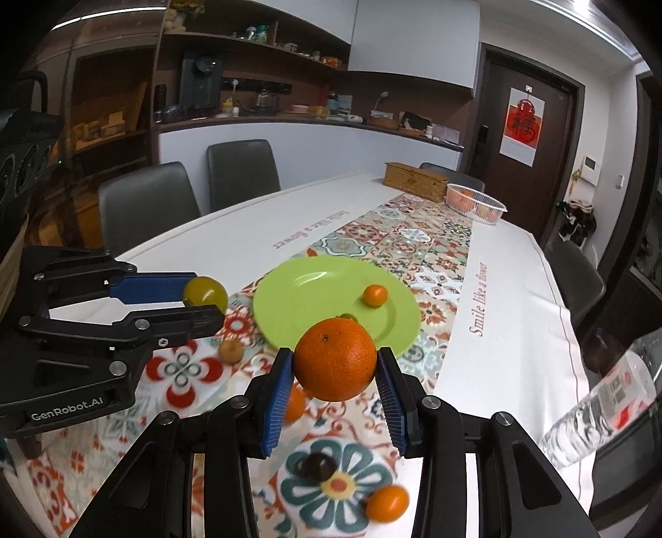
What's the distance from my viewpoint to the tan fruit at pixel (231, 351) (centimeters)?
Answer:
24.2 cm
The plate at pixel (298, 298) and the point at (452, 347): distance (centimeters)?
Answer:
22.2 cm
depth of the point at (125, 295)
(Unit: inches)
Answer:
4.3 in
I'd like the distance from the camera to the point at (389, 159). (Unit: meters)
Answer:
1.799 m
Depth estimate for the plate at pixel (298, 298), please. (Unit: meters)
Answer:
0.349 m
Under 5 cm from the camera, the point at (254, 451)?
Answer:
no
